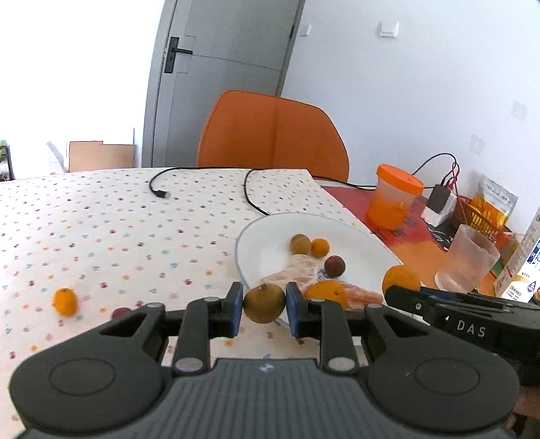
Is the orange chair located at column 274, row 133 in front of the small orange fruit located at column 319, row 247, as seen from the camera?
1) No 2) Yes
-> 1
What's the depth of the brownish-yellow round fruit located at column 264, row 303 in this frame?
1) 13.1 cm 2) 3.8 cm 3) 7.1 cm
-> 1
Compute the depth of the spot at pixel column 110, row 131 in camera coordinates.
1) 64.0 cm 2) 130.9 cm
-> 2
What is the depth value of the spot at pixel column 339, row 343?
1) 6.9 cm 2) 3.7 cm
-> 1
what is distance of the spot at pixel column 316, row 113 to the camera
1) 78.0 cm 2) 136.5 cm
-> 1
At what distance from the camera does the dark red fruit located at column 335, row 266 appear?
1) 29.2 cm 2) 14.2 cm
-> 1
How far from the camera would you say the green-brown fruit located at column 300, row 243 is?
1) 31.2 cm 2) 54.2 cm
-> 1
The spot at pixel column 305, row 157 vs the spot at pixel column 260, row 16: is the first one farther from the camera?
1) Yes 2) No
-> 2
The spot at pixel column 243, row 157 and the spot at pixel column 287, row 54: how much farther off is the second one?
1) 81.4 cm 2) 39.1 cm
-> 1
